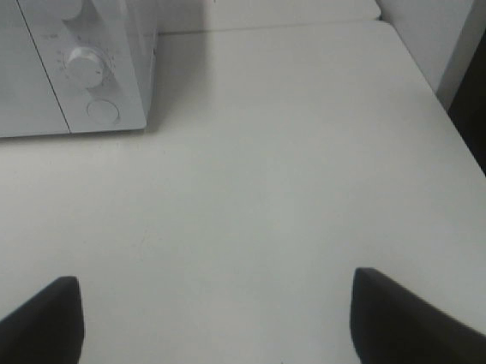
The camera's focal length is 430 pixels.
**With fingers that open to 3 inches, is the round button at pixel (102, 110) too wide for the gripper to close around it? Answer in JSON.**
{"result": false}

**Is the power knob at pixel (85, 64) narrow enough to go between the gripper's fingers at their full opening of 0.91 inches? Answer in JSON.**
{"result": false}

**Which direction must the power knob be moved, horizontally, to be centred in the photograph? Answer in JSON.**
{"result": "right"}

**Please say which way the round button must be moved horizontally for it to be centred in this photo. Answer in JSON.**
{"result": "right"}

